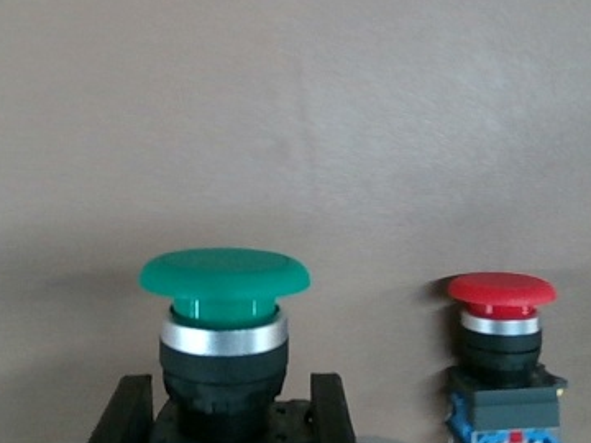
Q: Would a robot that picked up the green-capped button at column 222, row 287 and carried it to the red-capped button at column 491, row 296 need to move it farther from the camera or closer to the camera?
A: farther
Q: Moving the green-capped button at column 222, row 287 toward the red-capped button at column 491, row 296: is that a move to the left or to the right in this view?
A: right
